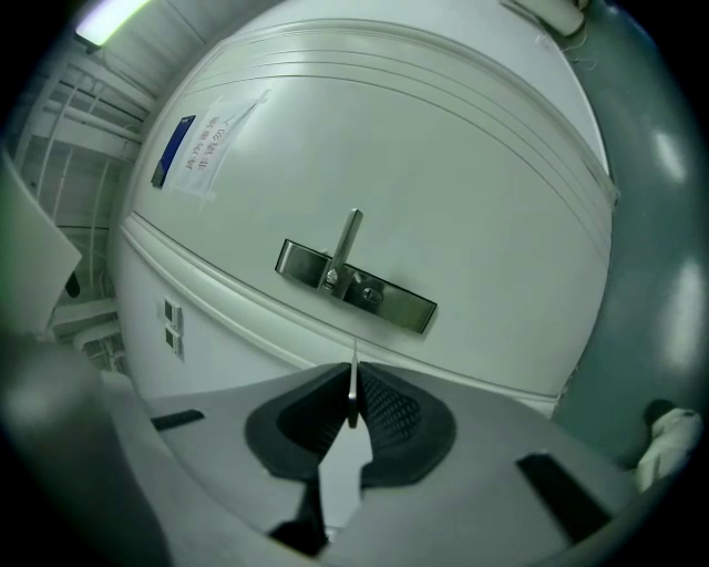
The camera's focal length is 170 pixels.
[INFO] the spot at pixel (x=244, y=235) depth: 33 cm
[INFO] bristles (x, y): bristles not found
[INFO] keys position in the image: not in the image
